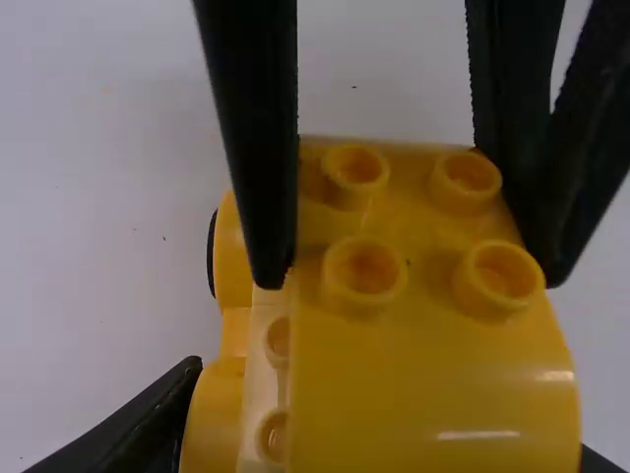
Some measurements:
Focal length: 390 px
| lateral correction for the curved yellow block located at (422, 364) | right |
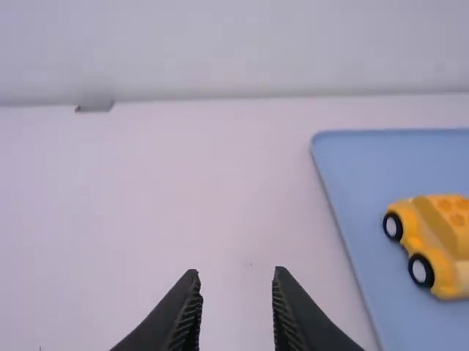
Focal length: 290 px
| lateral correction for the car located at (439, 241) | right |
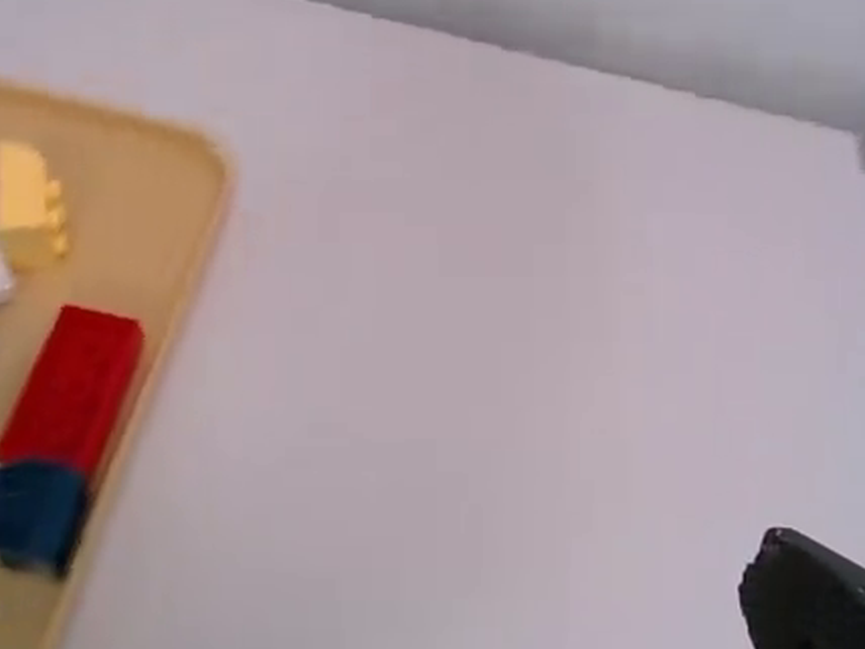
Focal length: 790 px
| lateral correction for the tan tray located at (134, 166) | left |
